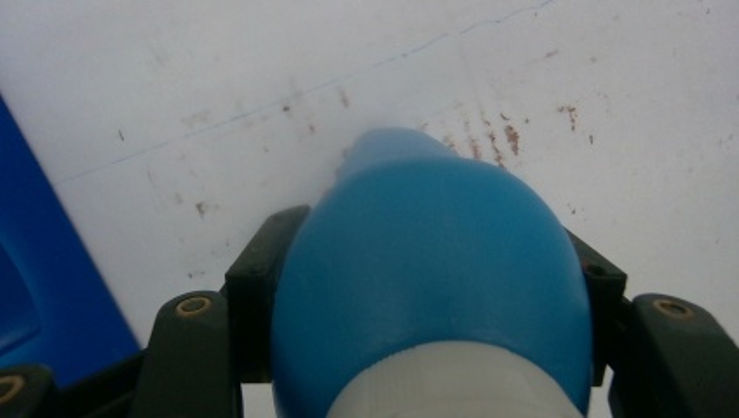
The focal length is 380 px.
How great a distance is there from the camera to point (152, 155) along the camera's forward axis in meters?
0.212

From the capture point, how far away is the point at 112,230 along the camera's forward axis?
22.0 centimetres

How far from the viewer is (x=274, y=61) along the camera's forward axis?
20.1 centimetres

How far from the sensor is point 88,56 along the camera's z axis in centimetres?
20.0

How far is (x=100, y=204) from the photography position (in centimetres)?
21.7

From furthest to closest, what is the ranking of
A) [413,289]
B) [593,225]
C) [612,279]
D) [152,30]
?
1. [593,225]
2. [152,30]
3. [612,279]
4. [413,289]

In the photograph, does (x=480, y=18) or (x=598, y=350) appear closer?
(x=598, y=350)

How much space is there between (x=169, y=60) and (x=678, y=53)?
280mm

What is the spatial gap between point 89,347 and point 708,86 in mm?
374

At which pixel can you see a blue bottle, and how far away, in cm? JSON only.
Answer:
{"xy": [431, 262], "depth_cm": 5.6}

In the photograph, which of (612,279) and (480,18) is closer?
(612,279)

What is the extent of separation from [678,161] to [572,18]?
0.108 meters

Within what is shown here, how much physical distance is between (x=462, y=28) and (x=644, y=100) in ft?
0.376

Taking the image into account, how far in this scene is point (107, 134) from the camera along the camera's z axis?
0.209 meters

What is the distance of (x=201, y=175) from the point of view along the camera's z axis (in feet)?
0.703

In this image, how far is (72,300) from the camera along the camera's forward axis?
20.2 centimetres

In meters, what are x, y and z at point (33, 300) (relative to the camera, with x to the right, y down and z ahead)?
(-0.162, 0.044, 0.182)

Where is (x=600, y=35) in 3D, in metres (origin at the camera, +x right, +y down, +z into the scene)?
(0.127, -0.096, 0.206)
